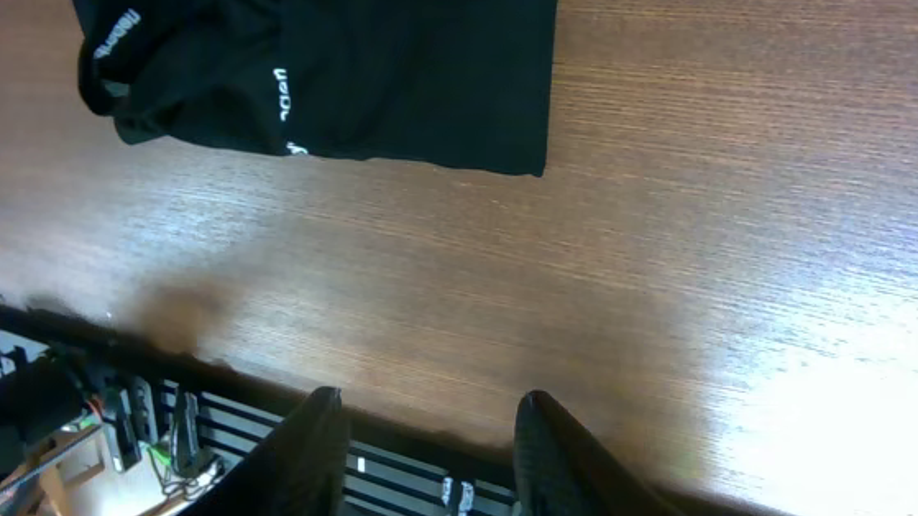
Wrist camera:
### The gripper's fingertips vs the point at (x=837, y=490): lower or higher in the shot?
higher

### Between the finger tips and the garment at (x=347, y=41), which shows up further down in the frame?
the finger tips

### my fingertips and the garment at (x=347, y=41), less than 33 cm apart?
yes

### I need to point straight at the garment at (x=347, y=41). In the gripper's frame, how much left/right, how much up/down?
left by 4.2 cm; up by 4.2 cm

